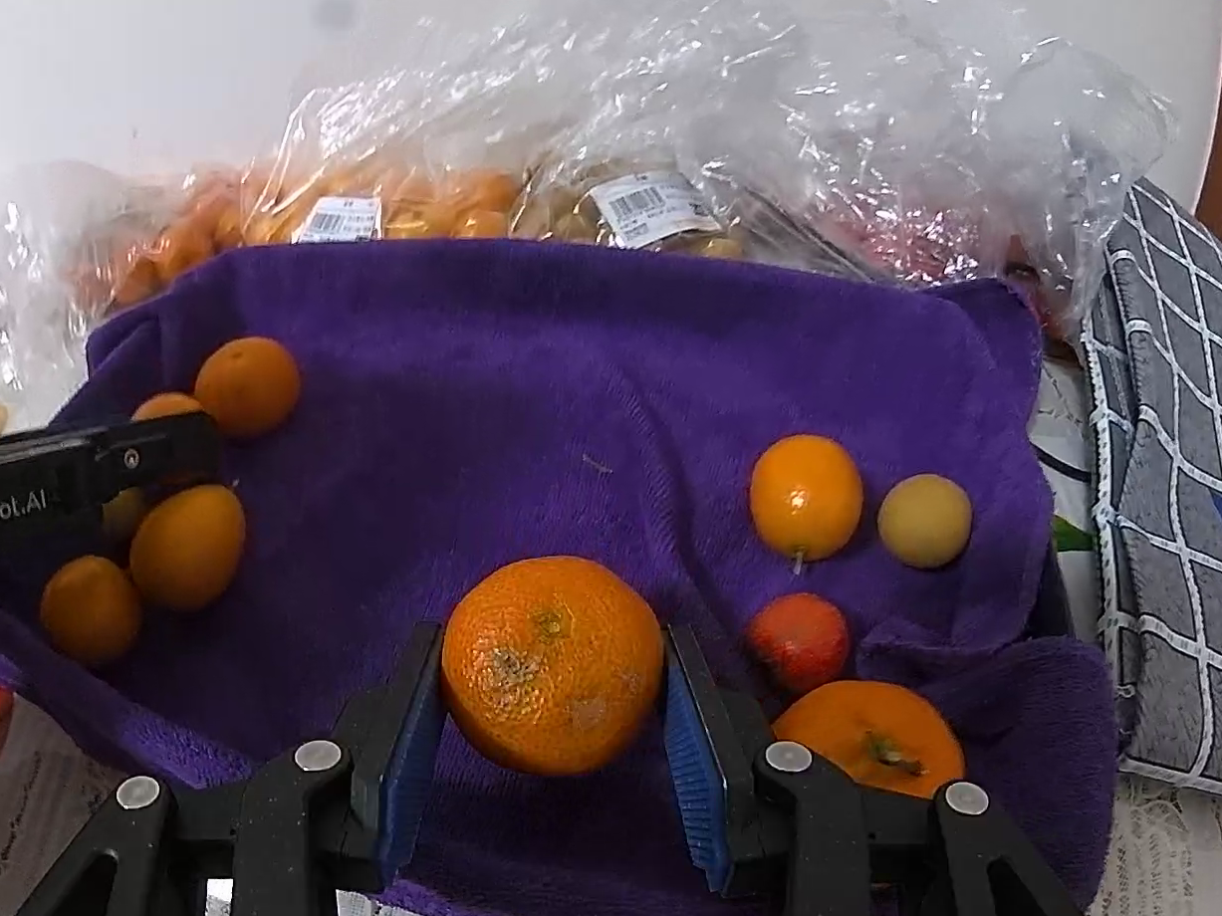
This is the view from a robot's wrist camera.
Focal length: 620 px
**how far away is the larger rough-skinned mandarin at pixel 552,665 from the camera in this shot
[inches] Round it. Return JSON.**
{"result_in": 4}

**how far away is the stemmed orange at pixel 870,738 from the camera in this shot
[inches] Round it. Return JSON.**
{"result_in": 3}

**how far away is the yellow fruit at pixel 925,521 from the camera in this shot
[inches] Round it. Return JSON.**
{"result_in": 6}

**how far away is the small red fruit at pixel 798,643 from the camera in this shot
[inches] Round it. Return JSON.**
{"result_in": 5}

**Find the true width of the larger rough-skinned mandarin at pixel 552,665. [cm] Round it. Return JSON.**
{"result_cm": 4}

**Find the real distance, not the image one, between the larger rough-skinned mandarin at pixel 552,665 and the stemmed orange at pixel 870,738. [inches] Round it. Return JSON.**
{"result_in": 2}

